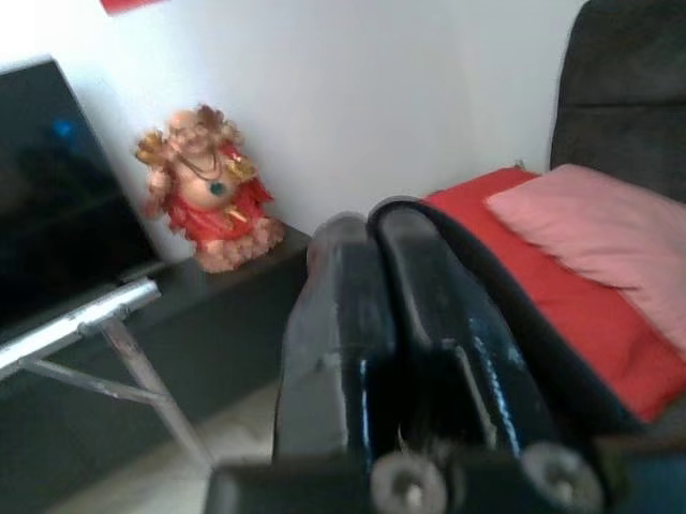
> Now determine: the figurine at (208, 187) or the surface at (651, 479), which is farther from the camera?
the figurine at (208, 187)
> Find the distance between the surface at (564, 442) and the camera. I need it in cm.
7.3 cm
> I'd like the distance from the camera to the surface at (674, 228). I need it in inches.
31.9 in
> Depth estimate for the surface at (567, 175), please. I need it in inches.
39.4 in
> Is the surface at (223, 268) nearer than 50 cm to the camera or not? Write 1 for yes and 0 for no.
0
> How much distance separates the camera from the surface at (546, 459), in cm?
6.3 cm
